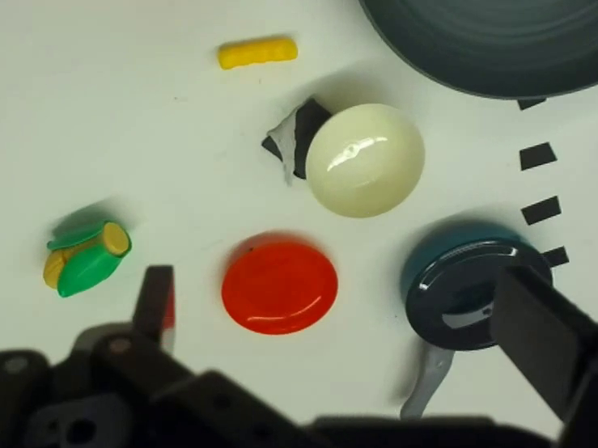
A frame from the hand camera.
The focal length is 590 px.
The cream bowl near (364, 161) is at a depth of 17 inches.
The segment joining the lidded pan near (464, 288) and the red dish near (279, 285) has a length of 6 inches.
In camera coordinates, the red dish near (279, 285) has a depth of 20 inches.
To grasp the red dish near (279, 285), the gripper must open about 4 inches.
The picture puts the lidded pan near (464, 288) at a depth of 19 inches.
